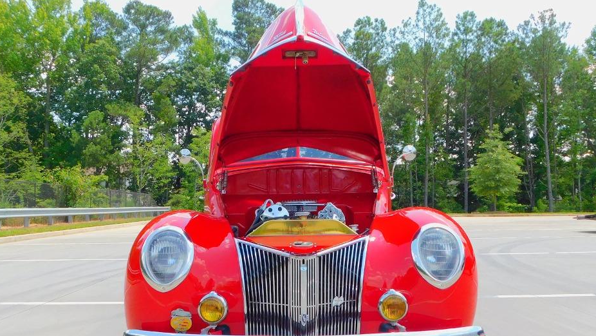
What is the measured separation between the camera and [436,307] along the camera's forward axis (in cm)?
283

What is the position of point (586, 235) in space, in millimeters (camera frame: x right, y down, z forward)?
(8071, 1878, 14005)

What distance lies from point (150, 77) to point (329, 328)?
157 ft

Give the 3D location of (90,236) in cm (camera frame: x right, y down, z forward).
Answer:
(-681, 224, 1622)

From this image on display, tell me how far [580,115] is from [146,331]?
52.0 meters

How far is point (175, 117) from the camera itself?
45893 mm

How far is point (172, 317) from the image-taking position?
2796mm

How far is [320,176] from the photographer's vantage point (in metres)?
4.82

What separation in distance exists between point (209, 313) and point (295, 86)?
235cm

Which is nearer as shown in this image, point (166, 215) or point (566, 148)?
point (166, 215)

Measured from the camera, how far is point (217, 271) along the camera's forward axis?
113 inches

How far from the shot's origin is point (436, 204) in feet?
163

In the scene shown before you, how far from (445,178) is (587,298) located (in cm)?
4640

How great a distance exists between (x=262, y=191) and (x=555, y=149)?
50.1 m

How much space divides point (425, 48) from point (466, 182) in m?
13.2

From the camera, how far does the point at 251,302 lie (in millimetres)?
2844

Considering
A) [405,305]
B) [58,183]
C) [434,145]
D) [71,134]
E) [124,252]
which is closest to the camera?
[405,305]

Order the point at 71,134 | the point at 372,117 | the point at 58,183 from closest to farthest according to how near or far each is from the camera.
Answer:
1. the point at 372,117
2. the point at 58,183
3. the point at 71,134

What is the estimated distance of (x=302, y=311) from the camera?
2.78 meters

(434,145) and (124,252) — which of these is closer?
(124,252)

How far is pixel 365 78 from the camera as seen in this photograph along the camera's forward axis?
4391mm

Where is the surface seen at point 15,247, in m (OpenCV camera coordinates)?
(-7.02, 1.98, 12.23)

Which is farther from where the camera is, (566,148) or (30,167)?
(566,148)
